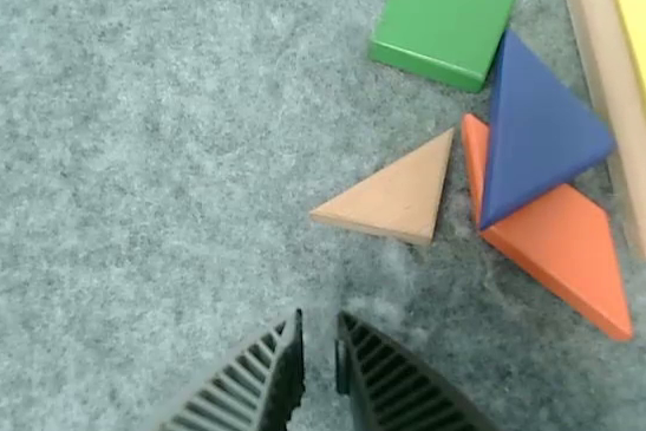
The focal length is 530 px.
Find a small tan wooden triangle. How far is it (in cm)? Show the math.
Position in the image: (398, 198)
Edges: (380, 169), (424, 243)
Apparent size = √((424 - 380)² + (243 - 169)²) = 86 px
True size ≈ 2.4 cm
Depth = focal length · true size / apparent size = 530 · 2.4 / 86 = 14.8 cm
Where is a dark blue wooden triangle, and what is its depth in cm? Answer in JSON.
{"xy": [534, 130], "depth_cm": 14.6}
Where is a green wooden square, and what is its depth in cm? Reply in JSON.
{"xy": [445, 24], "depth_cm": 15.7}
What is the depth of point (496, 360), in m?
0.146
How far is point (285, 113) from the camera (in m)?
0.167
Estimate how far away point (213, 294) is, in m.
0.156
